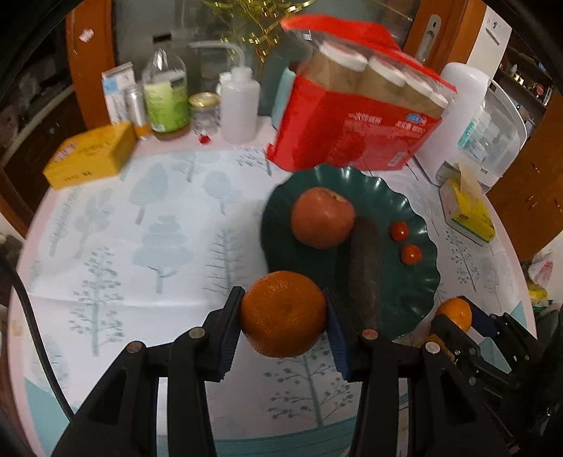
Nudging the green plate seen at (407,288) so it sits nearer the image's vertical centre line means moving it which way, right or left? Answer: left
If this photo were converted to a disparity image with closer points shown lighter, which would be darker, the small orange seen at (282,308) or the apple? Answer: the apple
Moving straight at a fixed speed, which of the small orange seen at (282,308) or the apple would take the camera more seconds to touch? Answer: the apple
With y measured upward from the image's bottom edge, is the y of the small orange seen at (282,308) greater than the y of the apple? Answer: no
